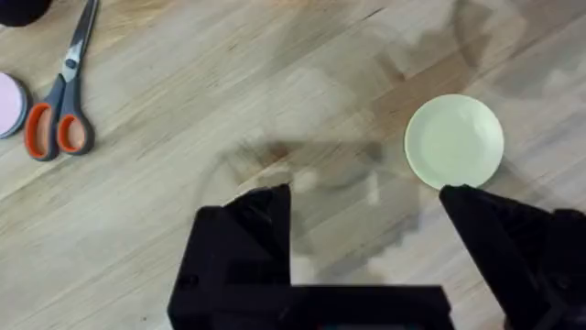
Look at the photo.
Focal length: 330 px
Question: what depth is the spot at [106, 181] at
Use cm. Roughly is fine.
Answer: 40 centimetres

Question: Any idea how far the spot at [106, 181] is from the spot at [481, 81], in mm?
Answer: 466 millimetres

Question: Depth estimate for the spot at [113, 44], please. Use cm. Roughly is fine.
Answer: 41 centimetres

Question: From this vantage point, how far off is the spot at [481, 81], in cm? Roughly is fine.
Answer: 40 centimetres

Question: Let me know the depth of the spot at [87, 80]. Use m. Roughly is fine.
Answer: 0.41 metres

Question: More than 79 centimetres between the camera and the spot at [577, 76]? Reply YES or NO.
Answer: NO

